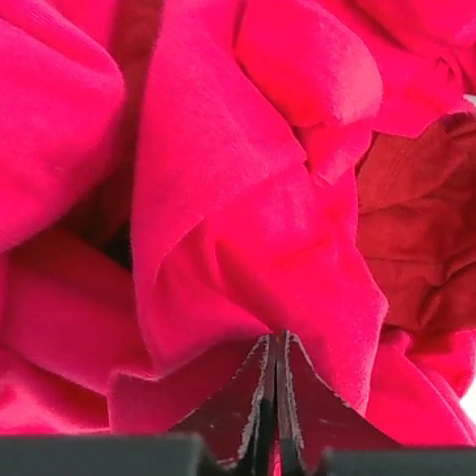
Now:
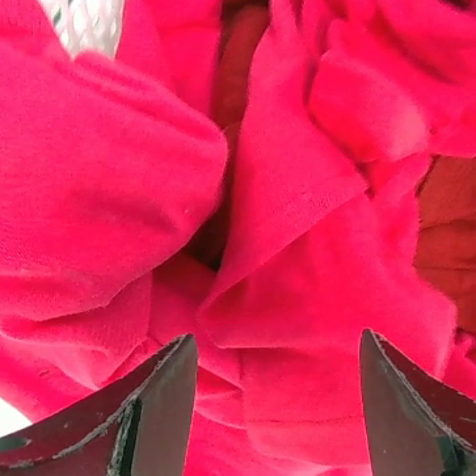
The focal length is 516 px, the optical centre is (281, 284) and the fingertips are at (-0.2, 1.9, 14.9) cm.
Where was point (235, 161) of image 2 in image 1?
[140, 112]
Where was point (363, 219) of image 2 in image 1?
[302, 195]
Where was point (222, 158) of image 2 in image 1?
[116, 96]
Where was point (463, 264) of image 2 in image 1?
[401, 254]
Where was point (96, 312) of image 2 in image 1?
out of view
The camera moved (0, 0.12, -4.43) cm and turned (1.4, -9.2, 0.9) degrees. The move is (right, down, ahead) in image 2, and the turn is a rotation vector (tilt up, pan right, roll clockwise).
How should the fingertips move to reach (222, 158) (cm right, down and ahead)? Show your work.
In image 1: (116, 96)
Lens distortion: small
Corrected for the turn = (116, 96) rotated by (-1.4, 9.2, -0.9) degrees = (202, 119)
Shift in y = 119 - 158 = -39 px
Pixels from centre = 119 - 284 = -165 px
Depth = (focal length × move down - pixels from centre × move ahead) / shift = (516 × 0.12 - (-165) × (-4.43)) / (-39) = (61.92 - 730.95) / (-39) = -669.03 / (-39) = 17.2 cm
Right of the camera = (x - centre x) × depth / focal length = (222 - 281) × 17.2 / 516 = -2.0 cm
Down from the camera = (y - centre y) × depth / focal length = (158 - 284) × 17.2 / 516 = -4.2 cm
Offset = (right, down, depth) - fingertips = (-2.0, -4.2, 17.2) - (-0.2, 1.9, 14.9) = (-1.8, -6.1, 2.3) cm
If I closed now, would that point be between the fingertips? no
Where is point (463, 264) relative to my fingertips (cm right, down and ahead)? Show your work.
In image 1: (401, 254)
Lens distortion: small
Corrected for the turn = (401, 254) rotated by (-1.4, 9.2, -0.9) degrees = (492, 263)
Shift in x = 492 - 463 = 29 px
Pixels from centre = 492 - 281 = 211 px
Depth = (focal length × move right - pixels from centre × move ahead) / shift = (516 × 0 - 211 × (-4.43)) / 29 = (0 - (-934.73)) / 29 = 934.73 / 29 = 32.2 cm
Right of the camera = (x - centre x) × depth / focal length = (463 - 281) × 32.2 / 516 = 11.4 cm
Down from the camera = (y - centre y) × depth / focal length = (264 - 284) × 32.2 / 516 = -1.2 cm
Offset = (right, down, depth) - fingertips = (11.4, -1.2, 32.2) - (-0.2, 1.9, 14.9) = (11.6, -3.1, 17.3) cm
If I closed now, would that point be between the fingertips? no
